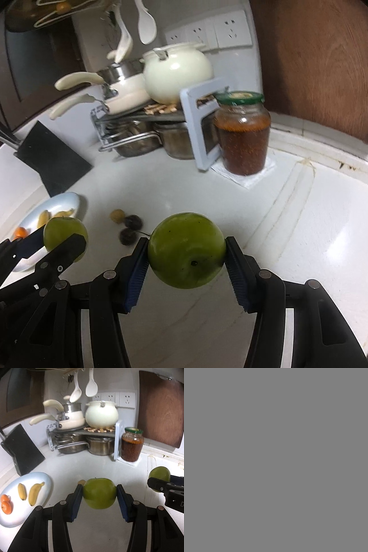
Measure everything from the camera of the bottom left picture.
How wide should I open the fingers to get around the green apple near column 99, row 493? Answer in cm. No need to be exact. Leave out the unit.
4
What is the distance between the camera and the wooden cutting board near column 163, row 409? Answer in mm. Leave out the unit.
270
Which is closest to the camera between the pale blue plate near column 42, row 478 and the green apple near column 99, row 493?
green apple
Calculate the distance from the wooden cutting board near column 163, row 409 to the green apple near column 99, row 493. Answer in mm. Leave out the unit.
460
